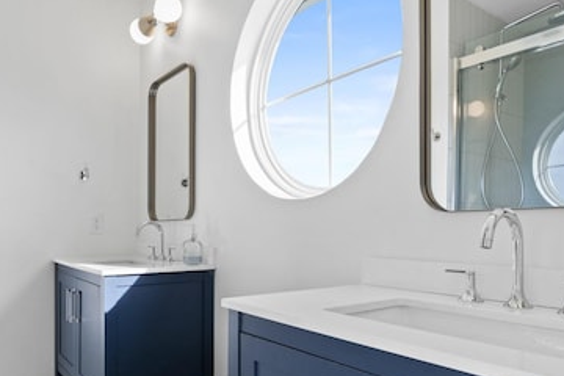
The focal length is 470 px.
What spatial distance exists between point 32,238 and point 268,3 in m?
1.79

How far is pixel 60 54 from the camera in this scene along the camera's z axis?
2.78 m

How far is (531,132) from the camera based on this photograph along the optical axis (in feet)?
3.92

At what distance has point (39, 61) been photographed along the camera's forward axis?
2.70 metres

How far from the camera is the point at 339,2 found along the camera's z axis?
2.04 metres

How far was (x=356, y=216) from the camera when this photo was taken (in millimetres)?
1594

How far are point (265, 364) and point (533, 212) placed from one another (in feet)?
2.48

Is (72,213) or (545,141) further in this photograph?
(72,213)

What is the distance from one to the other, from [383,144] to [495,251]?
19.1 inches

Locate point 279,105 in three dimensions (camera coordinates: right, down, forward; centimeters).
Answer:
(-2, -38, 224)

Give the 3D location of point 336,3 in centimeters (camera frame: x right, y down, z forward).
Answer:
(22, -76, 204)

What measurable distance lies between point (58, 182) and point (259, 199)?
1.39 m

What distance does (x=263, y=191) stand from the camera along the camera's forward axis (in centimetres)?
200

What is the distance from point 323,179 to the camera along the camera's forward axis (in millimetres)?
2026

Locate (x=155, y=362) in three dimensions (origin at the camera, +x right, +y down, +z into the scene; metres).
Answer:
(-0.56, 0.78, 1.99)

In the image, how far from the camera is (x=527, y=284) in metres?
1.15

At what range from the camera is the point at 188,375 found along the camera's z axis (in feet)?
6.80

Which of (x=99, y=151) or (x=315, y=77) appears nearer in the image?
(x=315, y=77)

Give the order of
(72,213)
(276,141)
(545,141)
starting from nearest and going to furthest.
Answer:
(545,141) < (276,141) < (72,213)

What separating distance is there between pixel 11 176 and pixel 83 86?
2.25 ft

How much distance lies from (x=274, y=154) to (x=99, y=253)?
137 cm

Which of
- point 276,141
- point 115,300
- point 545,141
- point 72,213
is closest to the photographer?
point 545,141

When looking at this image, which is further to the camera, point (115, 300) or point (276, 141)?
point (276, 141)
